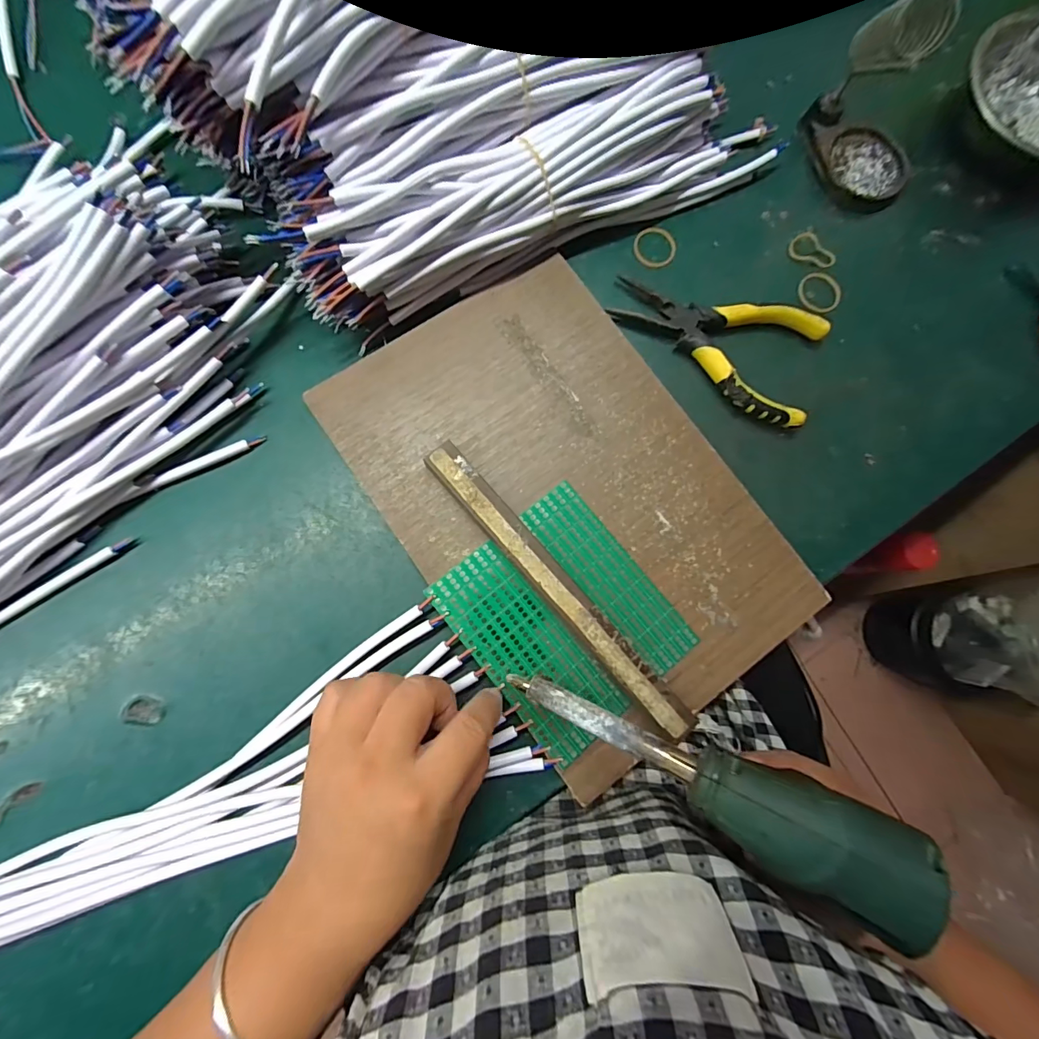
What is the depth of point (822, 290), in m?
0.33
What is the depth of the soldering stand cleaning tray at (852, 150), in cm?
34.8
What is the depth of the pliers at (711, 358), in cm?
30.4
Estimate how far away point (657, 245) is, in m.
0.32
